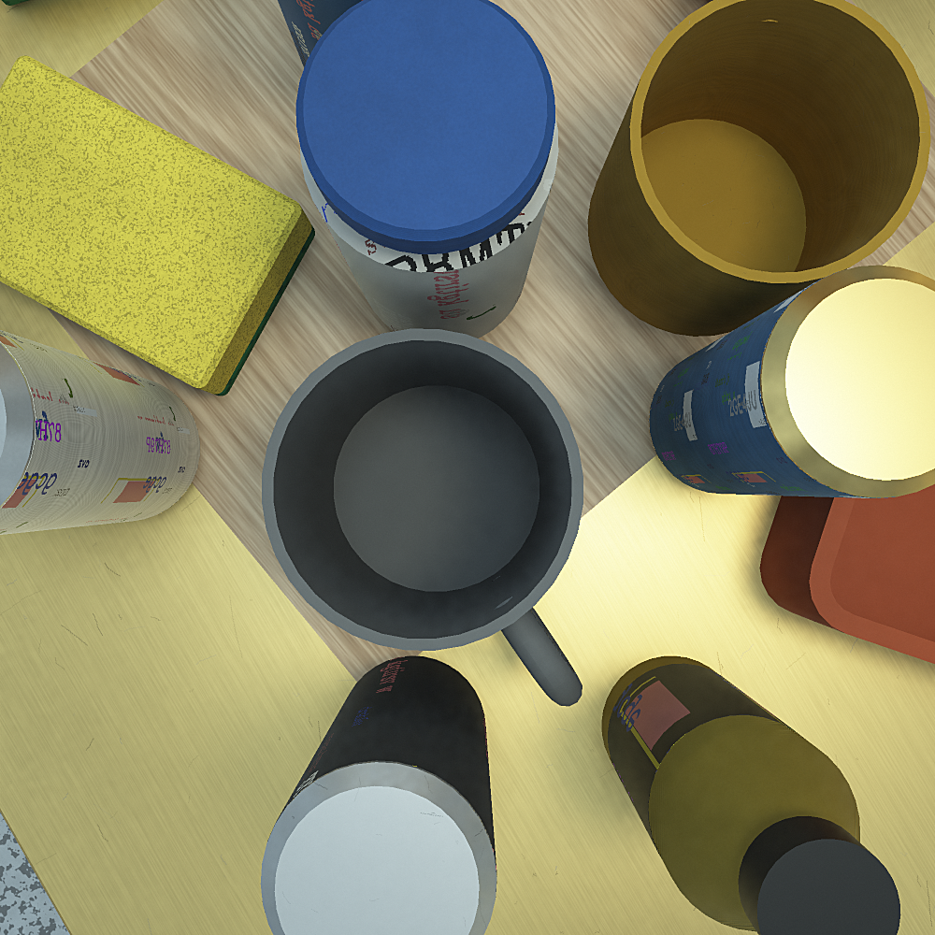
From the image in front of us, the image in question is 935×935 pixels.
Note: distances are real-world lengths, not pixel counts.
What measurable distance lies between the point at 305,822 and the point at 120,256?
0.662 feet

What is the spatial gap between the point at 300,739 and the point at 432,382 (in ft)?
0.460

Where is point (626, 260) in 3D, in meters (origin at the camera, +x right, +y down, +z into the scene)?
(0.052, -0.068, 0.292)

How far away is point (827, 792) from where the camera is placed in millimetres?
215

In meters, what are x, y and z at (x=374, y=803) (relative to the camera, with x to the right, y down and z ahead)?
(-0.020, 0.074, 0.196)

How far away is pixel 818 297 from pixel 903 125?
9.4cm

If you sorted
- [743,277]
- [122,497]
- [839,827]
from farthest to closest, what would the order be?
[122,497] > [743,277] > [839,827]

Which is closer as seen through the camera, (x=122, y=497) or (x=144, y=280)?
(x=122, y=497)

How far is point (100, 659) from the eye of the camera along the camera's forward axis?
13.01 inches

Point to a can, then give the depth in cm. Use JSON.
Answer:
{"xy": [390, 814], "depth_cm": 19.6}

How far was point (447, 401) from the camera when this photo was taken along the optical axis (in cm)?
32.8

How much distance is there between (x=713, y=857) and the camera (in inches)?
8.29

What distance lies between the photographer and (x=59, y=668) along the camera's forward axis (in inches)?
13.01

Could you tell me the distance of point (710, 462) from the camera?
266 mm

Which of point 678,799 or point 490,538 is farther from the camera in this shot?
point 490,538

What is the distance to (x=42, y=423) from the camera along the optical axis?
206 millimetres

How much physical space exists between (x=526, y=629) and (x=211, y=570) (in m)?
0.144

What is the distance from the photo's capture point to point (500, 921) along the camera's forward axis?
328 millimetres
